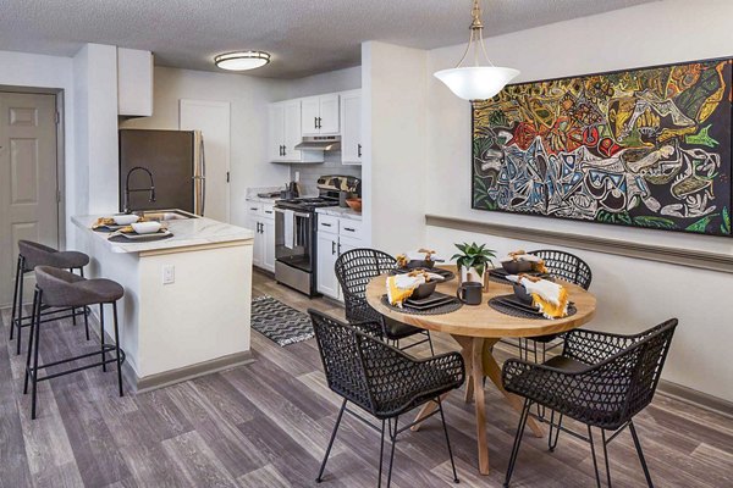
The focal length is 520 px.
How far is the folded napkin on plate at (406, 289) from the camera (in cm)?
252.5
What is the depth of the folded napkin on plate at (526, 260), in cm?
310.8
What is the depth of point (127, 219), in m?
3.820
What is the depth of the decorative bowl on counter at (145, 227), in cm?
339.6
